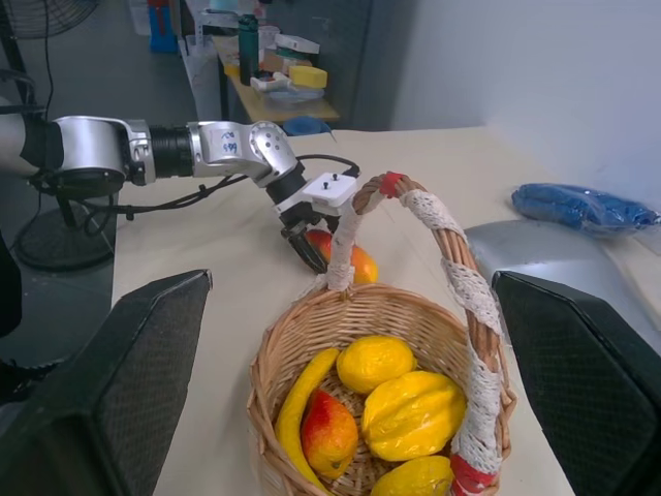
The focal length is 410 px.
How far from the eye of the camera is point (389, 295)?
14.05 inches

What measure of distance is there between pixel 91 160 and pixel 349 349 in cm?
27.9

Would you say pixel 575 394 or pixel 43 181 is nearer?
pixel 575 394

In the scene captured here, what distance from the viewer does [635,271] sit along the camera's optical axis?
606 mm

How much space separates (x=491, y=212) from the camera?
0.688 metres

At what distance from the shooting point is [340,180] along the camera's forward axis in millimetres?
450

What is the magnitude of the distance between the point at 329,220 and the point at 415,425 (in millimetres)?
236

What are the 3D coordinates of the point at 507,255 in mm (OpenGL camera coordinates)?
(232, -11, -514)

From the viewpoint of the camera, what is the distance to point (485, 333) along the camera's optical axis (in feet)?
0.619

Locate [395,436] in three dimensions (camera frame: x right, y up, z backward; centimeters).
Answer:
(5.4, -14.2, -30.5)

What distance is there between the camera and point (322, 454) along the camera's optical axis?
287 millimetres

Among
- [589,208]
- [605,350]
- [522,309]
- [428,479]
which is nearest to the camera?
[605,350]

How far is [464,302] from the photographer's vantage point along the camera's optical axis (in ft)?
0.633

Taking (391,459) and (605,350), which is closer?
(605,350)

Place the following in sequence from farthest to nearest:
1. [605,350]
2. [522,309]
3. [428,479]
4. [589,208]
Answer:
[589,208] → [428,479] → [522,309] → [605,350]

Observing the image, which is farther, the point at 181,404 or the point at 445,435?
the point at 445,435

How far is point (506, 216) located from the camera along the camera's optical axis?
0.685 m

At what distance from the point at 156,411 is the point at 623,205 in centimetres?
76.2

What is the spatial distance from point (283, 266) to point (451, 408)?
0.848 feet

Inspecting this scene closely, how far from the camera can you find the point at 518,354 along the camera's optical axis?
0.091 metres

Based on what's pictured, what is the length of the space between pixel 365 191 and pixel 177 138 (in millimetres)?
222

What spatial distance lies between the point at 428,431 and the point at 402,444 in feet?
0.075

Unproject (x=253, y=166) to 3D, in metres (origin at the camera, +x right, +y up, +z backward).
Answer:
(-0.074, 0.084, -0.428)
